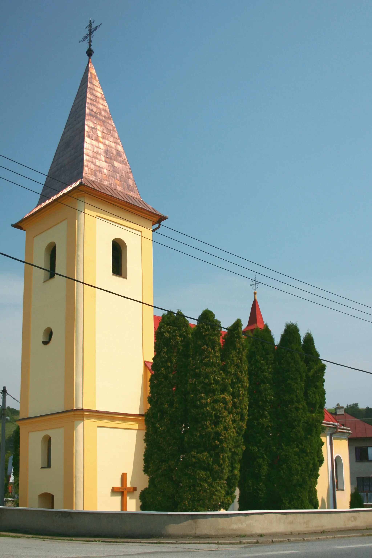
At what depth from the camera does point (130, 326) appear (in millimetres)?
19406

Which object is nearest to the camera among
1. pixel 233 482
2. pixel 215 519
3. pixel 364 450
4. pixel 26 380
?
pixel 215 519

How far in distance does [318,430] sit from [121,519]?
295 inches

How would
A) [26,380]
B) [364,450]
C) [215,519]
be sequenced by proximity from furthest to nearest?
[364,450], [26,380], [215,519]

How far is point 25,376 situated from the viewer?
1970 cm

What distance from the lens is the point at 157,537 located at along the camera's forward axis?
13180 millimetres

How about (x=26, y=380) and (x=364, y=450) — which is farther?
(x=364, y=450)

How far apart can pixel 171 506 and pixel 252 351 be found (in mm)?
5499

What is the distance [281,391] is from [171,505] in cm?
501

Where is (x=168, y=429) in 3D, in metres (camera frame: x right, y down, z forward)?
(-0.49, 4.24, 16.27)

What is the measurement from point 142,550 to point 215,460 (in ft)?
16.2

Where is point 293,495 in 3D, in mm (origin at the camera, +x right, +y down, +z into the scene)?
(3185, 6395, 17000)

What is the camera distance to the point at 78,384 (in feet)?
57.1

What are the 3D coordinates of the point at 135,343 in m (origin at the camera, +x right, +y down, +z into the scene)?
(-1.70, 2.16, 19.34)

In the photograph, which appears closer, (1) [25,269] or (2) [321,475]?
(1) [25,269]

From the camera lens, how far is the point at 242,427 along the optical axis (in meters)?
16.5

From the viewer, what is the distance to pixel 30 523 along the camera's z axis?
15.3 m

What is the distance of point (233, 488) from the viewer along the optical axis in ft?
52.0

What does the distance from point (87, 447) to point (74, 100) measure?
13.7 meters

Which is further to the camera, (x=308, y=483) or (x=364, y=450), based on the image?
(x=364, y=450)

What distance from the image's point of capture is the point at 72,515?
1424 cm

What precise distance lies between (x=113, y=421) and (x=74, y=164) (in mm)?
9050

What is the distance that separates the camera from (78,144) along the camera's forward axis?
69.1 ft
